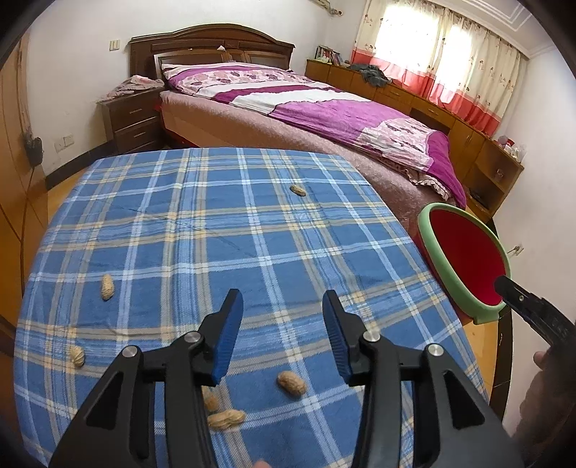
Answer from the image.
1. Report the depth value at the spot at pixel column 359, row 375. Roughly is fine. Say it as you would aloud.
Six centimetres.
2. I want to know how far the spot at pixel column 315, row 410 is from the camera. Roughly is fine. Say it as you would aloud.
Fourteen centimetres.
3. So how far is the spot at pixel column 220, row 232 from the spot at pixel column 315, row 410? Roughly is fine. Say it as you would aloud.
Twenty-one centimetres.
